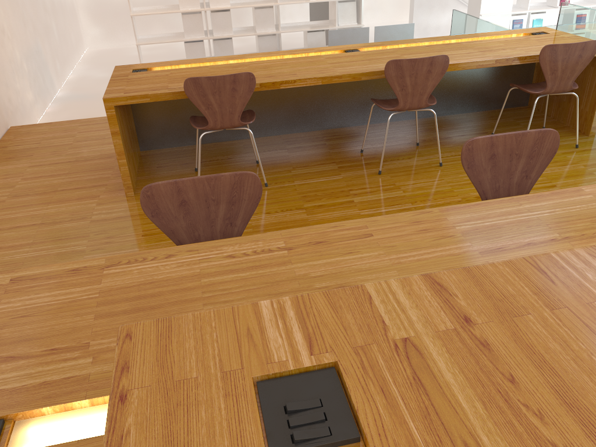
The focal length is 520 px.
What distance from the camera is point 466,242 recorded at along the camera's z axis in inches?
56.1

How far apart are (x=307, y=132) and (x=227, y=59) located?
811 millimetres

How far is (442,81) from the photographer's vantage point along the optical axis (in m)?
3.95

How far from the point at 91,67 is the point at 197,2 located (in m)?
3.30

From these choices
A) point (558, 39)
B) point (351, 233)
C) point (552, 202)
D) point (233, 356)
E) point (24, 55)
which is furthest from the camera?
point (24, 55)

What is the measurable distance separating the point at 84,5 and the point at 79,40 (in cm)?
75

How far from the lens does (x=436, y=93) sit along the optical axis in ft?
13.1

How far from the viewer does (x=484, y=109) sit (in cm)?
414

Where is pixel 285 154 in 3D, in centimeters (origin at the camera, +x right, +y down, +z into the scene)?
(-9, -48, 356)

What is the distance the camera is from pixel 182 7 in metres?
6.19

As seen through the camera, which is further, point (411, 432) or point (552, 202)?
point (552, 202)

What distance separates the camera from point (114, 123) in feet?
9.43

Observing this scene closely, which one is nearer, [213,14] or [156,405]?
[156,405]

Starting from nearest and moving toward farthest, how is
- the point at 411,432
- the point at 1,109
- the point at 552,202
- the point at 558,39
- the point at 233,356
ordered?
the point at 411,432
the point at 233,356
the point at 552,202
the point at 558,39
the point at 1,109

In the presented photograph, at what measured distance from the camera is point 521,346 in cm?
56

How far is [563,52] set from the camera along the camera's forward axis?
10.1ft

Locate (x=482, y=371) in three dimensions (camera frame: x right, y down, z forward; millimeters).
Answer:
(190, 153, 533)

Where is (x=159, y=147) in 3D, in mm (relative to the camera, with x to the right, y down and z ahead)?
(-1001, -550, 3737)

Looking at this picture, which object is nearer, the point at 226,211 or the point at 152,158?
the point at 226,211

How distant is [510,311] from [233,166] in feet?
9.63

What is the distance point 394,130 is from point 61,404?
327cm

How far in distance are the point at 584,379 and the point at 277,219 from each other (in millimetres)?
2318

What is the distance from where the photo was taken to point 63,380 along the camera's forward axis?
1.05 metres
